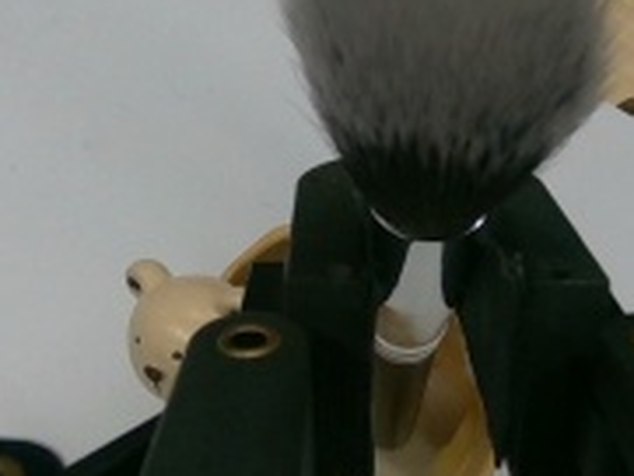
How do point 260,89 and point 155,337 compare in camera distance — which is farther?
point 260,89

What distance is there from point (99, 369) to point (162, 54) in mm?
129

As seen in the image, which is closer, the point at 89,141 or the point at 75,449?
the point at 75,449

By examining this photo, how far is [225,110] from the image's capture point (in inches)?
11.57

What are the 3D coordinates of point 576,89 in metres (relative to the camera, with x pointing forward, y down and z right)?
(0.068, -0.014, 0.024)

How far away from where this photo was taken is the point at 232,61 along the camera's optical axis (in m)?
0.304

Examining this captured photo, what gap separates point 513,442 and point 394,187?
31 millimetres

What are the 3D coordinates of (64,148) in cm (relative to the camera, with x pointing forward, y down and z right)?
(28.2, -3.3, -9.2)

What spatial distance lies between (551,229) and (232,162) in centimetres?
20.9

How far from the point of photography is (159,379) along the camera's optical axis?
150 mm

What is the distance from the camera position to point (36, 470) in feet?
0.206

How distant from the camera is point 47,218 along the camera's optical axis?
0.884 feet

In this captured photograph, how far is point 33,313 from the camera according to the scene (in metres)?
0.254

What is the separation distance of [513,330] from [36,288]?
21.3cm

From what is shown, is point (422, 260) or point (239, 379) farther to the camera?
point (422, 260)

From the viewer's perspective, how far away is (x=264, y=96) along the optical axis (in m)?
0.298

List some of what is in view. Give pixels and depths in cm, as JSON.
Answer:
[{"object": "cup", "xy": [446, 467], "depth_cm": 17.1}]

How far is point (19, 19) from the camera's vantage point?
12.11 inches
